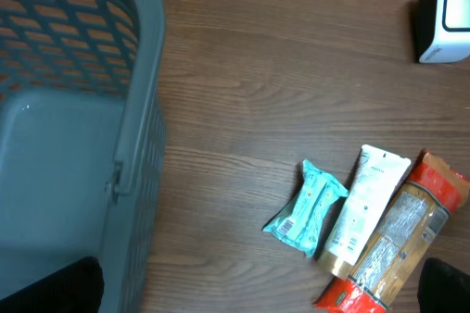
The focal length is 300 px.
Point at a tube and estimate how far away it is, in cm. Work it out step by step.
Position in the image: (383, 166)
Edge pixels: (324, 268), (387, 152)
Apparent size = √((387 - 324)² + (268 - 152)²) = 132 px
True size ≈ 20.6 cm
Distance = focal length · true size / apparent size = 300 · 20.6 / 132 = 46.8 cm
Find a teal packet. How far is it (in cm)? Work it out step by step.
Position in the image: (295, 226)
Edge pixels: (287, 243), (328, 173)
Apparent size = √((328 - 287)² + (243 - 173)²) = 81 px
True size ≈ 12.1 cm
Distance = focal length · true size / apparent size = 300 · 12.1 / 81 = 44.8 cm
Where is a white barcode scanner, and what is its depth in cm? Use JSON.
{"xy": [451, 19], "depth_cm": 46.4}
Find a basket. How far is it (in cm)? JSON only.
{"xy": [62, 120], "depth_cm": 43.9}
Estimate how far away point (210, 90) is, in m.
0.484
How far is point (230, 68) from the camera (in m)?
0.492
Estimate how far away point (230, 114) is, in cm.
48.2
